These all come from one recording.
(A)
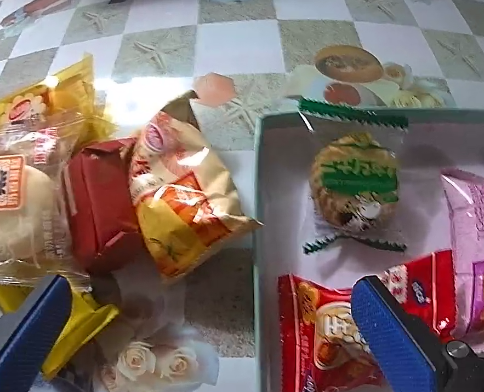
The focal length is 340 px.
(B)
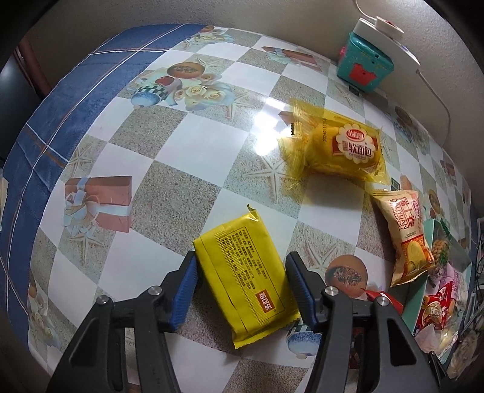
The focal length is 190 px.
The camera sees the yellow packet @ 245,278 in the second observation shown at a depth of 109 mm.
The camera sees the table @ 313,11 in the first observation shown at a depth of 257 mm.
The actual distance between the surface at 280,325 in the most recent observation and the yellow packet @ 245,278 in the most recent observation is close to 43 mm.
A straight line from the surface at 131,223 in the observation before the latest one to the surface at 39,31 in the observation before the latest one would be 261 mm long.
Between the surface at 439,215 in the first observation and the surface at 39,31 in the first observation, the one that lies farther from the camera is the surface at 39,31 in the first observation.
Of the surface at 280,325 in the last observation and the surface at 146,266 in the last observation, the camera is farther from the surface at 146,266 in the last observation.
